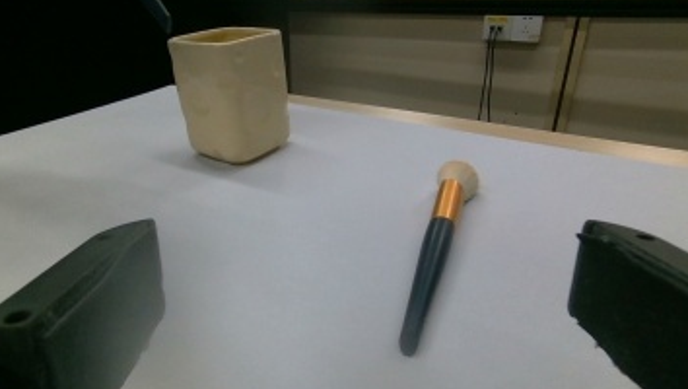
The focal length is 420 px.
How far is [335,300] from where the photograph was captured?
0.227 metres

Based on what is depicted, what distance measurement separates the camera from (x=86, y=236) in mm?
289

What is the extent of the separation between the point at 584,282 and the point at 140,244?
0.084 m

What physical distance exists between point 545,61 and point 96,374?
1519 mm

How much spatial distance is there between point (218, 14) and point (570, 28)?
1.024m

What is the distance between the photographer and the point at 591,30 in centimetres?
126.5

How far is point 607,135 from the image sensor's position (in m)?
1.370

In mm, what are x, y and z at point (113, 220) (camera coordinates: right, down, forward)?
(-172, 20, 308)

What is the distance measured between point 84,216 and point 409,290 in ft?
0.826

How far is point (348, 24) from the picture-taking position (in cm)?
157.8

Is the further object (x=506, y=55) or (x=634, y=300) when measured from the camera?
(x=506, y=55)

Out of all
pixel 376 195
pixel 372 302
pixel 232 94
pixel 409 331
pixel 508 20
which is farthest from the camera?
pixel 508 20

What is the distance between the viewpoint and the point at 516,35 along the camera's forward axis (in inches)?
52.84

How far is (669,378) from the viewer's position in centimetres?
6.7

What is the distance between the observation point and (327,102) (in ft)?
2.058

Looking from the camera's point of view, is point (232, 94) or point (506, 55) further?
point (506, 55)

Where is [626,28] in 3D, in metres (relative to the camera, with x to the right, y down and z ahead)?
(0.795, -0.468, 1.226)
